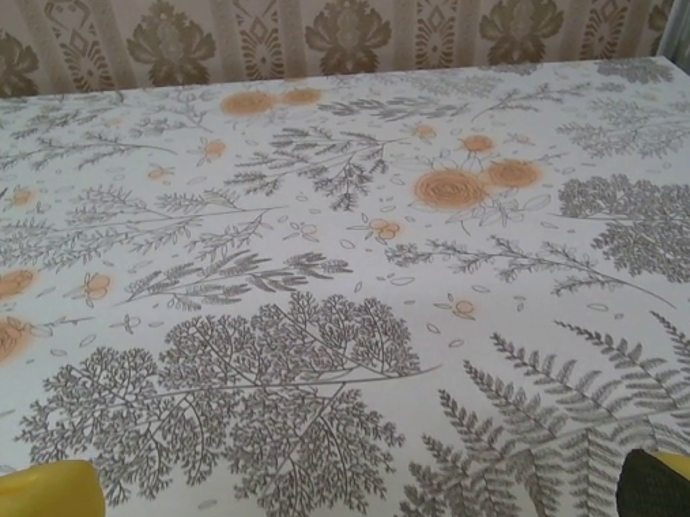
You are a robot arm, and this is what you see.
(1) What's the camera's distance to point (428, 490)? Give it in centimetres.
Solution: Estimated at 17.4 cm.
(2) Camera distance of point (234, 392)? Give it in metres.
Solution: Somewhere near 0.209 m.
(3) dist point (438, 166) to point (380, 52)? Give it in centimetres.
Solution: My estimate is 16.2 cm.
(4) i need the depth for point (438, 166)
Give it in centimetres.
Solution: Estimated at 32.7 cm.
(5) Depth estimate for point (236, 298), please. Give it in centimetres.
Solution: The depth is 25.0 cm.
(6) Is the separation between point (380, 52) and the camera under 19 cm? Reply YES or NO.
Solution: NO
